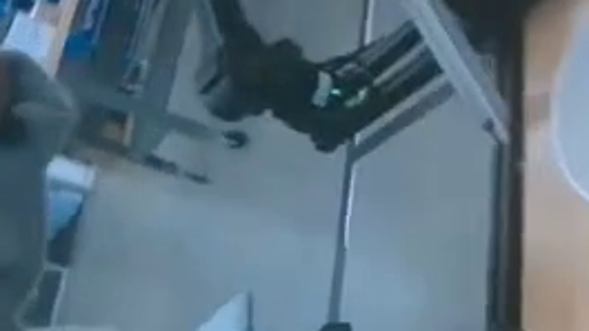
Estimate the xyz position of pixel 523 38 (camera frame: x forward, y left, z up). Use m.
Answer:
(0.525, -0.167, 0.091)

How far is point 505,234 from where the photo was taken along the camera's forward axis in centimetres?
46.9

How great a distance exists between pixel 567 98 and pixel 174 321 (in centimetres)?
264.1

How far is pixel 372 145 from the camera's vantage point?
224.2 cm

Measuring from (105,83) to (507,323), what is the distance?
3131 millimetres

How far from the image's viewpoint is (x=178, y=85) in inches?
134.97

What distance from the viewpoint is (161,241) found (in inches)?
127.49

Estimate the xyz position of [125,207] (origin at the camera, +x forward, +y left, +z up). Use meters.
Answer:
(3.666, 0.823, -0.218)

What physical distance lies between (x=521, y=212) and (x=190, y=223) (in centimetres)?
269.8

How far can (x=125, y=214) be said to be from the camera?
11.916ft

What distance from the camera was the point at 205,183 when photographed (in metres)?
3.139

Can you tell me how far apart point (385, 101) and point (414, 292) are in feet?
3.941

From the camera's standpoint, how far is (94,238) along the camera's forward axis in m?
3.815

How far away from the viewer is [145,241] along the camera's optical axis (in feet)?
11.020

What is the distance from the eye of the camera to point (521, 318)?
0.440 meters

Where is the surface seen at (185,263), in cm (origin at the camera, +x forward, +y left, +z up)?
(298.5, 43.7, -40.4)
